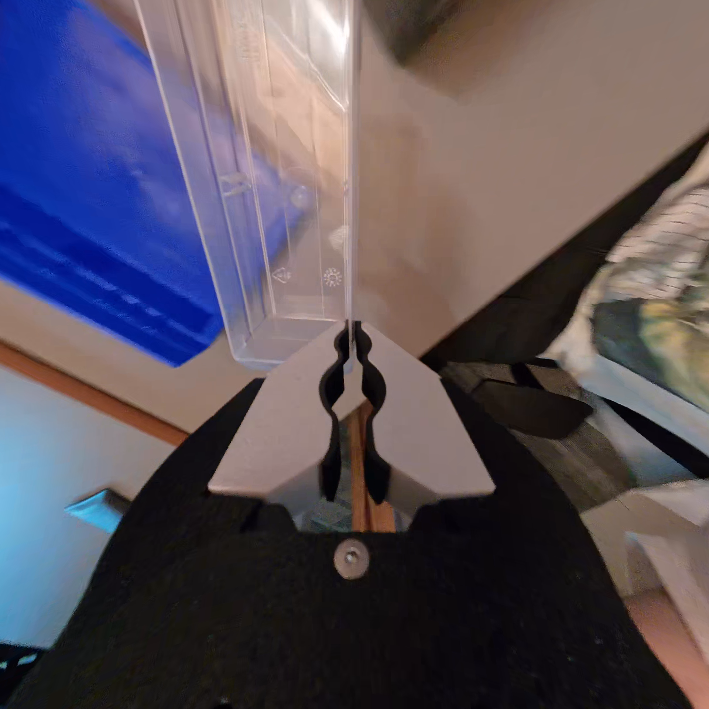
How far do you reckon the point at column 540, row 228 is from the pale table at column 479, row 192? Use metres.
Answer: About 0.09m
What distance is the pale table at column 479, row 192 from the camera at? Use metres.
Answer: About 0.32m
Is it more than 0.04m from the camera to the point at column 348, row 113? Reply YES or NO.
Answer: YES
